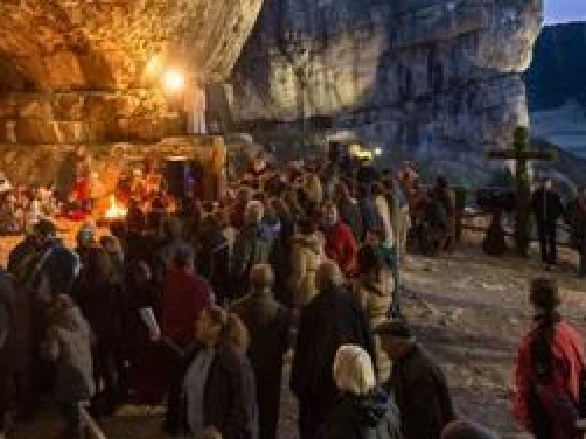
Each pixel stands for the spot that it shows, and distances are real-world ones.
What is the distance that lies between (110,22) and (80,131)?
3.48m

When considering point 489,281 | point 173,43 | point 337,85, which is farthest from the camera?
point 337,85

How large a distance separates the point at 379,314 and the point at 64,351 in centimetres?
261

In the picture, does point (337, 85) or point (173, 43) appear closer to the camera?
point (173, 43)

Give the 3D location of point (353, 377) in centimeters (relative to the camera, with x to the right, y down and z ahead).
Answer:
(28, 78, 429)

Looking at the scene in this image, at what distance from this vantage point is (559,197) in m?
15.9

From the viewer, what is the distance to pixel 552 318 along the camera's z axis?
537 cm

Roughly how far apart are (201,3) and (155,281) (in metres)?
12.9

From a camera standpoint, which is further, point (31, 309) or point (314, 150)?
point (314, 150)

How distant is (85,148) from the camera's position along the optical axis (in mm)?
20004

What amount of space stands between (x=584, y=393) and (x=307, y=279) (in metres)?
3.02

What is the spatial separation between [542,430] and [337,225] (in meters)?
4.28

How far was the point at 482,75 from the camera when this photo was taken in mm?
56794

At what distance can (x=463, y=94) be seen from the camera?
56599mm

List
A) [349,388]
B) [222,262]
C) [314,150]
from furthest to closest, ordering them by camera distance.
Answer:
[314,150]
[222,262]
[349,388]

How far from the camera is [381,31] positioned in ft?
181

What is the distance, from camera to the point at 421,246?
53.4ft

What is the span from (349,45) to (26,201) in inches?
1616

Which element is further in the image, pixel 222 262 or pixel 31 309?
pixel 222 262

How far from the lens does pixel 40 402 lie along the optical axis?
24.9 feet

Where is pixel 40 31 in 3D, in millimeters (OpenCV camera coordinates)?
(-6254, -4644, 18976)

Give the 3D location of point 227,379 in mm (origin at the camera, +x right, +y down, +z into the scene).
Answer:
(-463, 1053, 5555)

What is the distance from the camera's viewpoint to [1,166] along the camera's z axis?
1992cm
